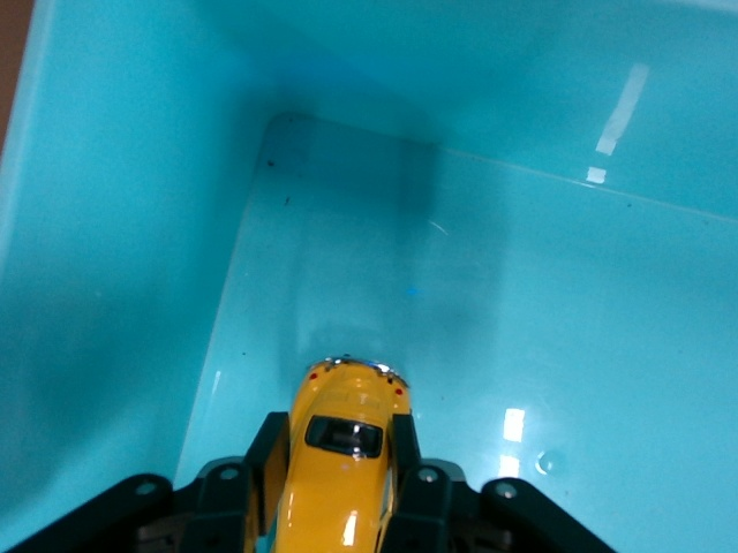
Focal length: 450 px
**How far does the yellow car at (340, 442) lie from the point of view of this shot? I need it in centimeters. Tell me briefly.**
Measured from the camera, the yellow car at (340, 442) is 14.5 cm away.

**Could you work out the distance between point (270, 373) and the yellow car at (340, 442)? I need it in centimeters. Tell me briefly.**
From point (270, 373) to the yellow car at (340, 442) it is 5.6 cm.

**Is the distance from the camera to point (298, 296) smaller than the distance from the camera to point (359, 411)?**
No.

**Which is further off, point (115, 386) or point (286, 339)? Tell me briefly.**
Of point (115, 386) and point (286, 339), the more remote from the camera is point (286, 339).

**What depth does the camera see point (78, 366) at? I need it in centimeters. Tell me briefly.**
The distance from the camera to point (78, 366) is 12.6 cm.

